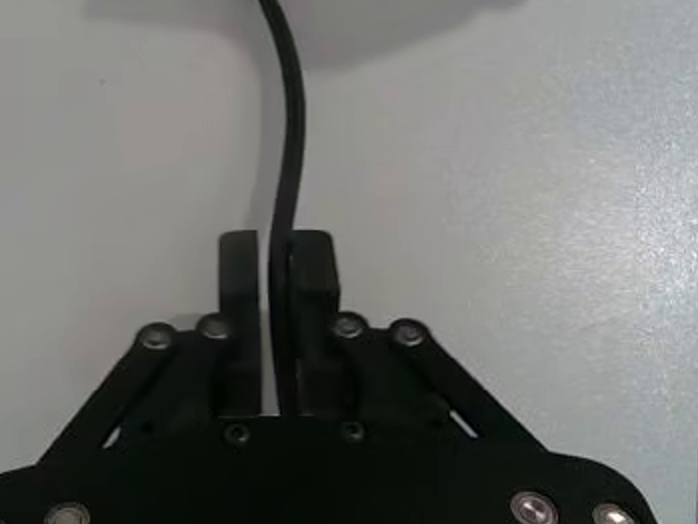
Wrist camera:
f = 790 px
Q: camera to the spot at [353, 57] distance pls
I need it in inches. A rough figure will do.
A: about 8 inches
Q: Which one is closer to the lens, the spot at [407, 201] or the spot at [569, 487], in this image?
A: the spot at [569, 487]
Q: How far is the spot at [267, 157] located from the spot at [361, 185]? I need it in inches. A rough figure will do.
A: about 1 inch
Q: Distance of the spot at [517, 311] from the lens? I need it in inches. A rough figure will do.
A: about 7 inches
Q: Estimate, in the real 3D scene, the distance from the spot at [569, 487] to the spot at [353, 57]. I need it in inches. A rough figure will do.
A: about 5 inches
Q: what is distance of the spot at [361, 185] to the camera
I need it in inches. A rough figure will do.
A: about 8 inches
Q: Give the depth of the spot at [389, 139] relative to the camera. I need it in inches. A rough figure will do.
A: about 8 inches
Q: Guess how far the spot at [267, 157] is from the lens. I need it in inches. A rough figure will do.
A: about 8 inches
